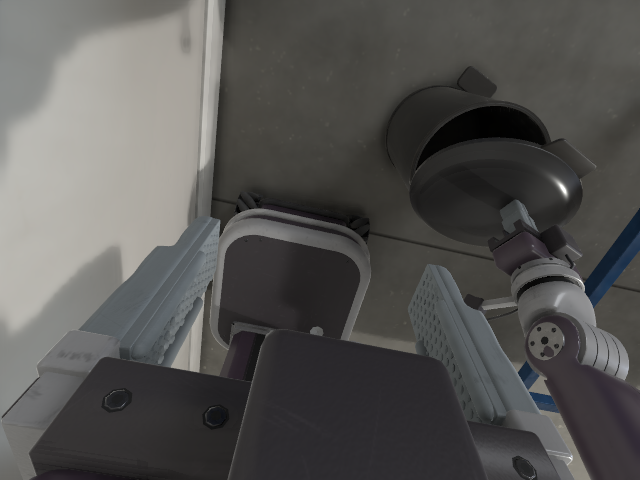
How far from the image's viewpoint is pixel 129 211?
580 millimetres

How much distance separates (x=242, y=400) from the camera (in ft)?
0.215

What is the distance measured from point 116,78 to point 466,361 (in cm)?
55.5

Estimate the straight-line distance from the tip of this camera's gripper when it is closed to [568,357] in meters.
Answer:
0.277

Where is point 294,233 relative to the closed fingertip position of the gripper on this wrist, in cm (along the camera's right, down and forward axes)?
(-6.1, -2.8, 64.6)

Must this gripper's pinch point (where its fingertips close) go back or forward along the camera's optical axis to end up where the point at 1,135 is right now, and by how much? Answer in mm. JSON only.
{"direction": "forward", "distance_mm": 157}

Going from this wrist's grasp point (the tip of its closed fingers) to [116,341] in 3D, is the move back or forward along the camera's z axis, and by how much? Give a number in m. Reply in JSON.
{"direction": "back", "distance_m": 0.077}

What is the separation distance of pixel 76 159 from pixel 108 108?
0.300ft

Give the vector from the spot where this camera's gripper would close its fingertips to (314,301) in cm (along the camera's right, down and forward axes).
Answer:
(-1.5, 15.1, 73.4)

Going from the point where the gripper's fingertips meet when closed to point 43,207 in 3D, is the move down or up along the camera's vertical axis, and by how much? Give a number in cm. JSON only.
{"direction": "up", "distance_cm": 5.0}

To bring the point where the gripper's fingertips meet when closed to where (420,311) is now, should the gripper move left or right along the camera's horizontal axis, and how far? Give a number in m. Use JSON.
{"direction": "right", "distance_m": 0.045}

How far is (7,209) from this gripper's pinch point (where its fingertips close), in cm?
36.5

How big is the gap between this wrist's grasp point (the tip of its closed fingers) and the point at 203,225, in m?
0.055

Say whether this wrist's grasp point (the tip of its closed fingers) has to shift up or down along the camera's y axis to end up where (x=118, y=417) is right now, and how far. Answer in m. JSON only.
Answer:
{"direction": "down", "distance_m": 0.018}

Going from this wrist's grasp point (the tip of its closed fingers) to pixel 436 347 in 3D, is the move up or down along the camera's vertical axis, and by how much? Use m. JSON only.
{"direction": "down", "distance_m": 0.029}

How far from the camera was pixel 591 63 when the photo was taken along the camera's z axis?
0.821 metres

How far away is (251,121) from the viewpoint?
91.5cm

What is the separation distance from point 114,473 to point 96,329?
0.041 metres

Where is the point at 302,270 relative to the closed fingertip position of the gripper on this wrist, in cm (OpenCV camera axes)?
(-4.4, 6.4, 68.8)

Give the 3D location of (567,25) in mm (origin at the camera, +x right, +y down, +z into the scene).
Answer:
(579, -502, 786)
